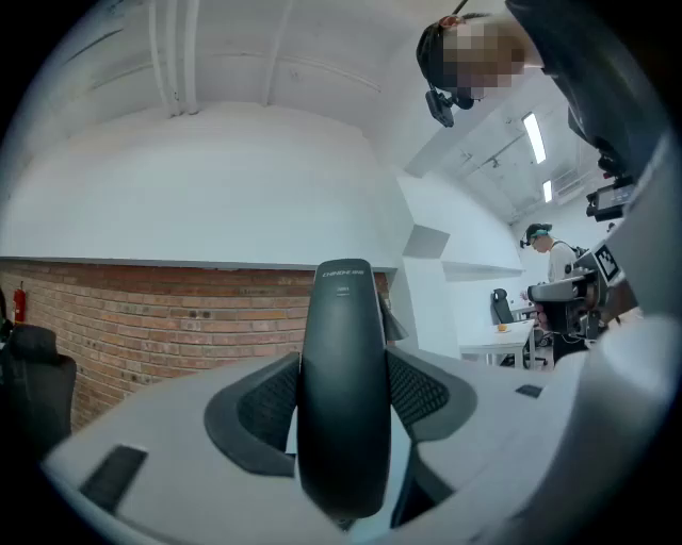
Under 0.2 meters from the camera, the point at [341, 320]?
Yes.

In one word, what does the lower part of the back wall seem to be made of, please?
Brick

Taking 0.5 meters as the threshold, is the spot at pixel [311, 215] beyond it from the camera?
Yes.

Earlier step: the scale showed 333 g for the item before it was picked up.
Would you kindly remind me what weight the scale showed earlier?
333 g

What's the camera depth reading for the spot at pixel [291, 294]?
Roughly 0.828 meters.

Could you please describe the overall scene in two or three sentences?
A long, dark, rounded object stands upright in the middle of the view, between two dark patterned pads above a pale surface. Behind it is a white room with a brick lower wall and a dark chair on the left. On the right, one person leans in close to the camera, and another stands farther back near a white table.

Is the camera closer to the spot at pixel [203, 227] than to the spot at pixel [469, 183]?
Yes.

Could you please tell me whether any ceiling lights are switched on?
Yes, they are on.

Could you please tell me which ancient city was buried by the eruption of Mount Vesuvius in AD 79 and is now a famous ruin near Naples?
Pompeii

